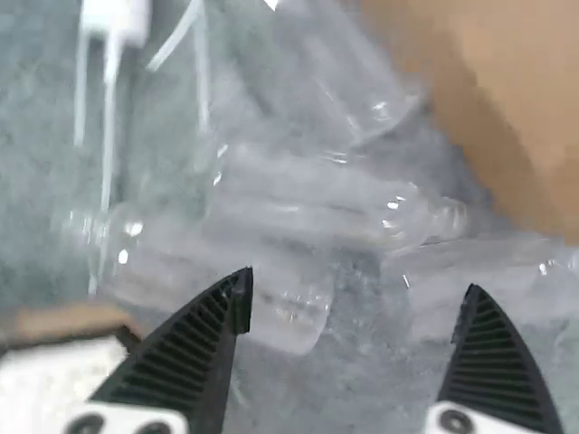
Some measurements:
How far into the scene is point x=293, y=245, counting from the camera? Answer in centimetres. Digits only. 20.4
Tell me if point x=426, y=282 is beyond 30 cm from the camera. No.
What is the depth value of point x=264, y=281? Answer in centimetres. Digits only. 20.6
From the camera's point of view, is point x=468, y=395 or point x=282, y=240 farther away? point x=282, y=240
which one is more distant point x=478, y=363 or point x=99, y=320 point x=99, y=320
Estimate, in the real 3D scene, the distance from point x=264, y=281 to point x=426, y=282. Answer in centimetres. Digits only. 8.7
